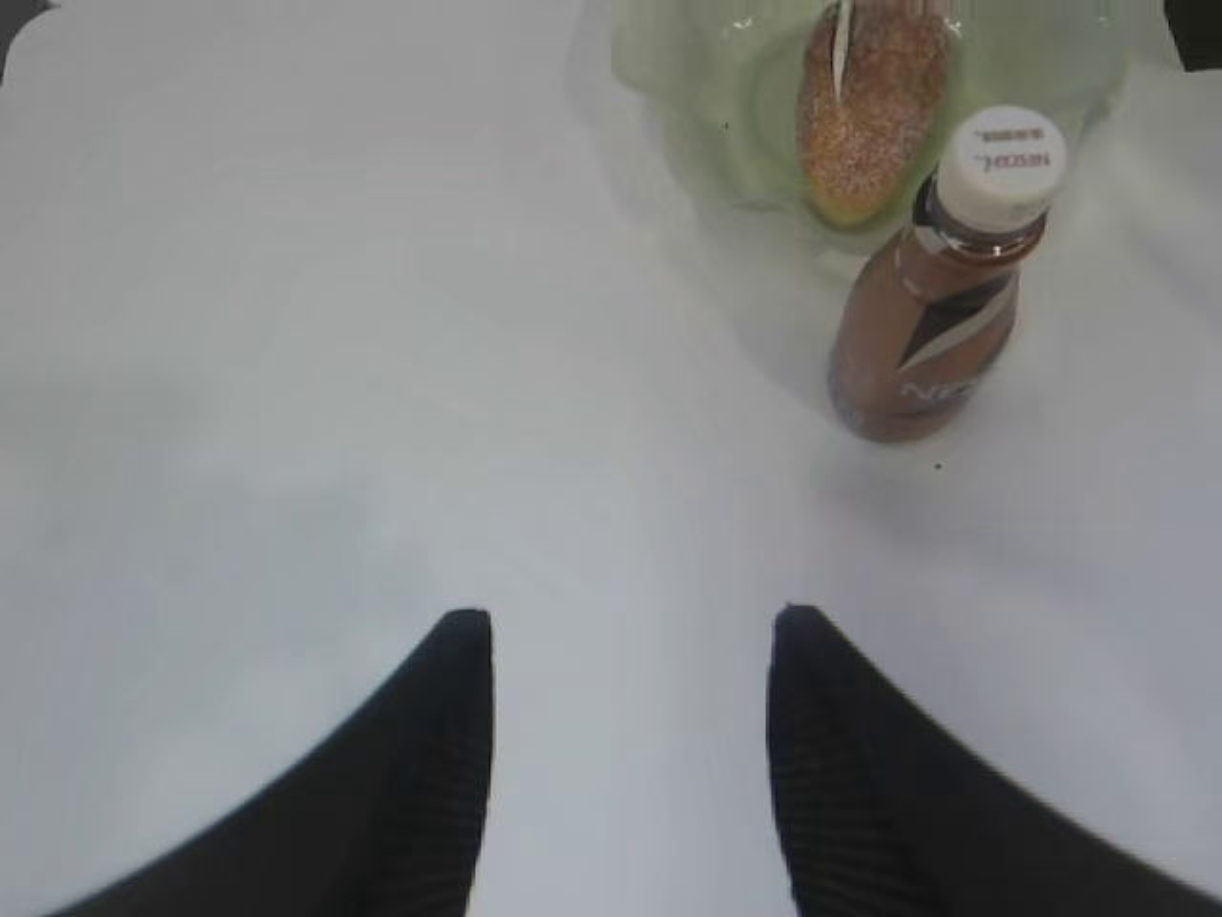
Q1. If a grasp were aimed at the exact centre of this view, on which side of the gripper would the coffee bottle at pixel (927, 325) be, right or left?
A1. right

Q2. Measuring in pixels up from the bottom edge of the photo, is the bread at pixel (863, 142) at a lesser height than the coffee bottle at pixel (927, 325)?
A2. no

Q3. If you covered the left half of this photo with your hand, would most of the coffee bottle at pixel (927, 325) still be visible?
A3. yes

